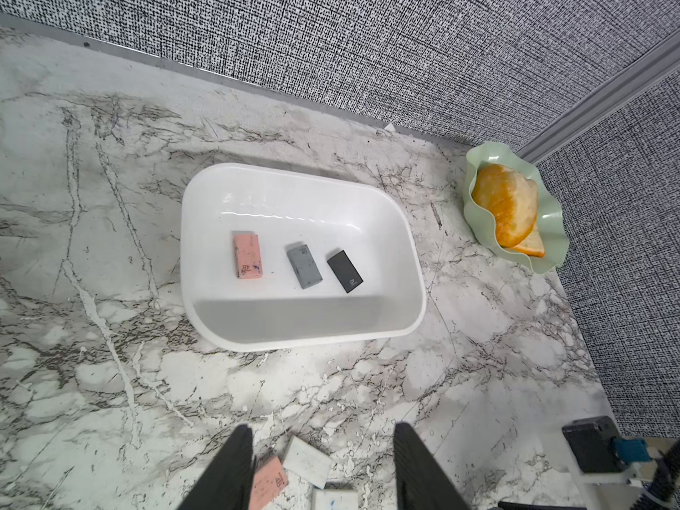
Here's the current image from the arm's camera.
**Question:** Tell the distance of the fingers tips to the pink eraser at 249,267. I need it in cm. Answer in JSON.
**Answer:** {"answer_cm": 22.8}

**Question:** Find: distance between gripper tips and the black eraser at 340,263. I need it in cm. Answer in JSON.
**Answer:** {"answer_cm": 26.9}

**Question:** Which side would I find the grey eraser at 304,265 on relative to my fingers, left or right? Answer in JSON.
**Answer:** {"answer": "left"}

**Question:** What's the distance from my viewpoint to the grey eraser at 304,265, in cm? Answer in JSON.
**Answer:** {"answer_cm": 33.6}

